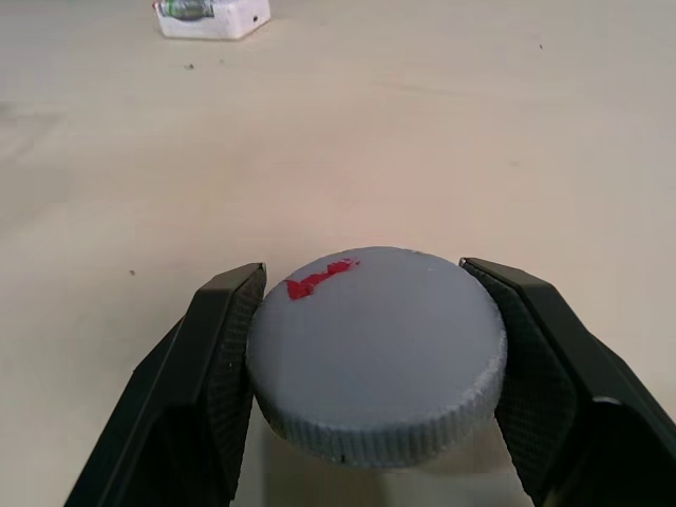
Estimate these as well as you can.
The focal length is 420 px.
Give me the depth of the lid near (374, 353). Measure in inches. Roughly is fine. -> 3 inches
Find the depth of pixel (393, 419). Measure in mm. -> 61 millimetres
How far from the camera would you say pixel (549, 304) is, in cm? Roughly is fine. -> 7 centimetres
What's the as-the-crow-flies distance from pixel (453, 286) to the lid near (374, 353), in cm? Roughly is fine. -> 2 centimetres
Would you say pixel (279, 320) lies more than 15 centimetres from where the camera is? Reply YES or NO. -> NO
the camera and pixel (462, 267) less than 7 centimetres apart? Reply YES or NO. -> NO
